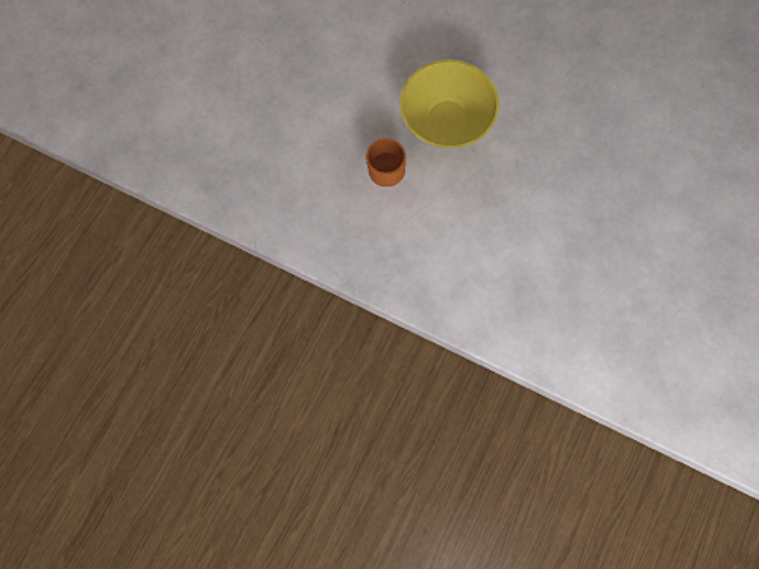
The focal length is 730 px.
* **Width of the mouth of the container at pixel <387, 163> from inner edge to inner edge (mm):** 39
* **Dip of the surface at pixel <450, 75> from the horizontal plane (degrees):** 49
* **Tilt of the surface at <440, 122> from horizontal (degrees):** 1
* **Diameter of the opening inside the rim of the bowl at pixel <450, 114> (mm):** 105
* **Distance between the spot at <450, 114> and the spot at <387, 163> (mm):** 95
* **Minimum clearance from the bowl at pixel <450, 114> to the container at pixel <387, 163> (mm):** 18
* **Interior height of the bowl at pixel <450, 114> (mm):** 33
